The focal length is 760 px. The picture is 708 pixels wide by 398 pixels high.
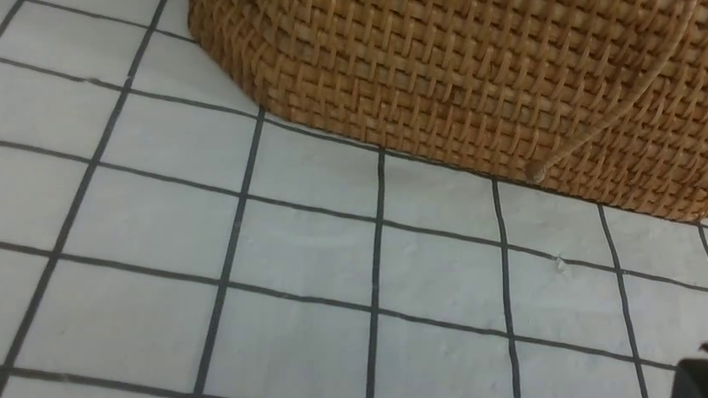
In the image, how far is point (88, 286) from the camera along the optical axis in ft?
0.762

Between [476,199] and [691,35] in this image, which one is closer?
[691,35]

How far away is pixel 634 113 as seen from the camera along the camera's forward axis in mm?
274

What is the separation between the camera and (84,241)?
0.798ft

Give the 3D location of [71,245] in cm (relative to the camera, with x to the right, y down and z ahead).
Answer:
(-8.5, 1.4, 24.1)

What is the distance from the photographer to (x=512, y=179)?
1.001 feet

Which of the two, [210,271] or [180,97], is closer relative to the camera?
[210,271]

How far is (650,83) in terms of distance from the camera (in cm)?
25.9

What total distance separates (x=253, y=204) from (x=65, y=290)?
6.8 centimetres

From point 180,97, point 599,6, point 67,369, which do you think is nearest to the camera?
point 67,369

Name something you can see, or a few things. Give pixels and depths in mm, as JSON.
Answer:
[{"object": "woven basket", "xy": [524, 51], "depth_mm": 259}]

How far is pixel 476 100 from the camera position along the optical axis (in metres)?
0.276

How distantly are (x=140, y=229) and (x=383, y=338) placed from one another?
0.279 feet

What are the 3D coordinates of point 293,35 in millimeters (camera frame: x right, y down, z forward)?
(-20, -56, 268)

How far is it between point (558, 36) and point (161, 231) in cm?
14.7

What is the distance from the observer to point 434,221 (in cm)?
28.8

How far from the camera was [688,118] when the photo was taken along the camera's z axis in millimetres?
273

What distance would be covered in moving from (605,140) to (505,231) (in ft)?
0.169
